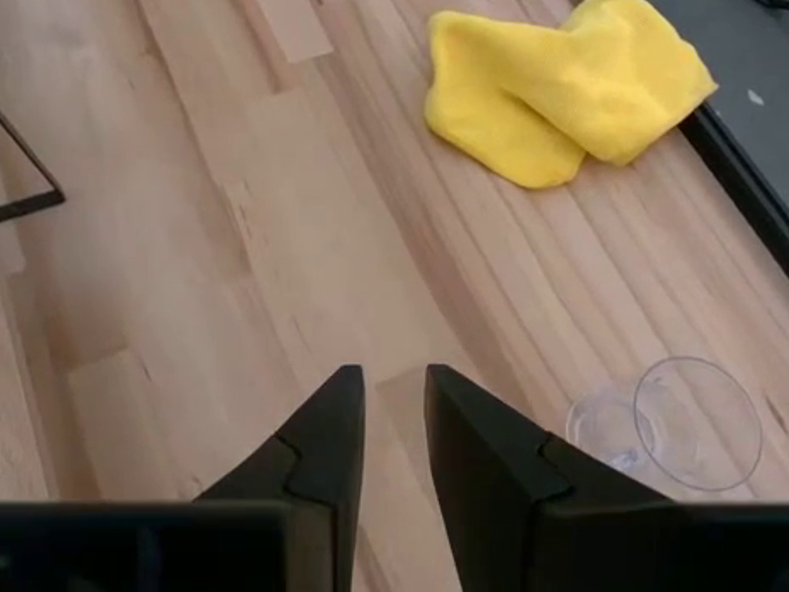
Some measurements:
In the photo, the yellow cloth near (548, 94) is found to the right of the gripper.
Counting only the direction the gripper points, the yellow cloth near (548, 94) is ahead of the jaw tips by 13.8 inches.
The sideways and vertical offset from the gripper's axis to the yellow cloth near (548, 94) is 5.5 inches right and 2.0 inches up.
